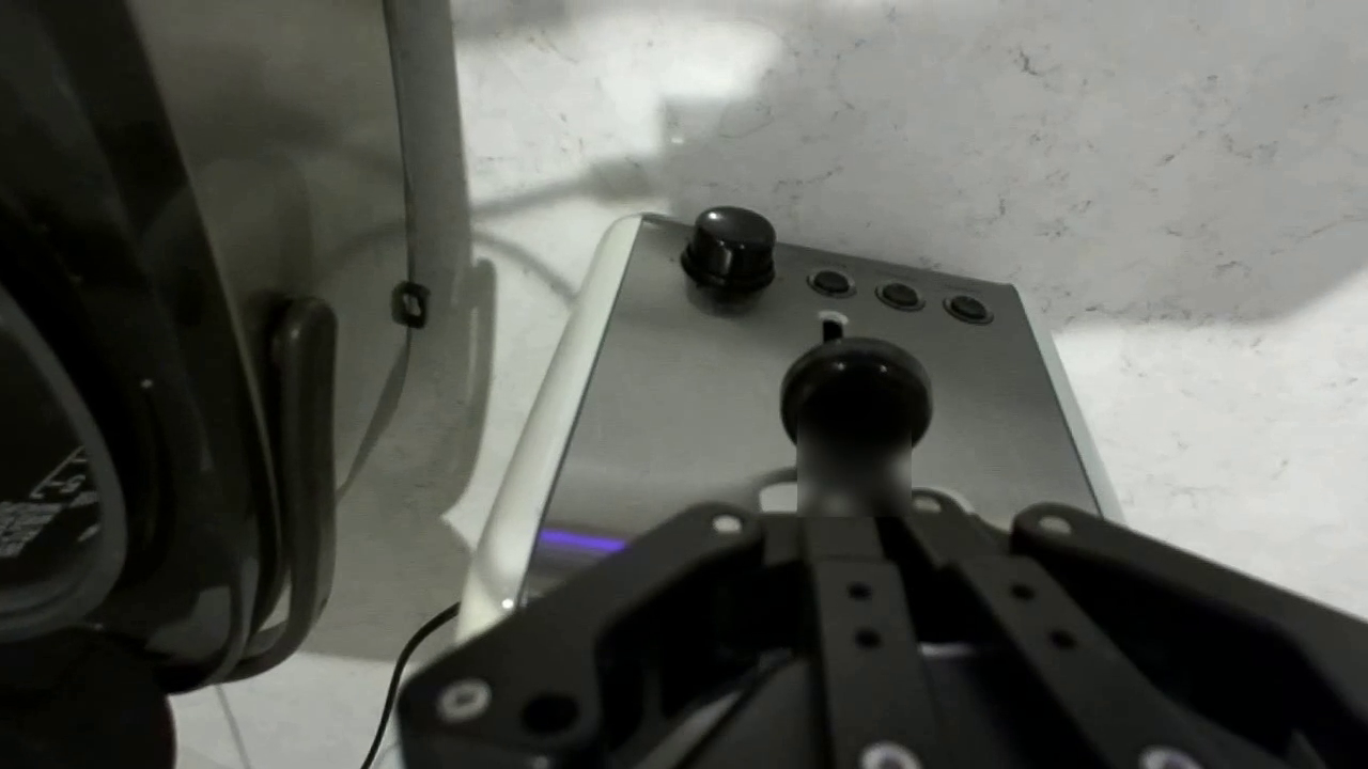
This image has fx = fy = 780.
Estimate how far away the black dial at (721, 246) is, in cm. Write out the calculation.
Physical size ≈ 2.6 cm
Endpoints: (692, 237), (774, 264)
Size in the image = sqrt((774 - 692)^2 + (264 - 237)^2) = 86 px
Depth = focal length * physical size / size in the image = 780 * 2.6 / 86 = 23.6 cm
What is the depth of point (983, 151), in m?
0.265
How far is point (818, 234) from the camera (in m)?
0.289
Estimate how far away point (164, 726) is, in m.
0.240
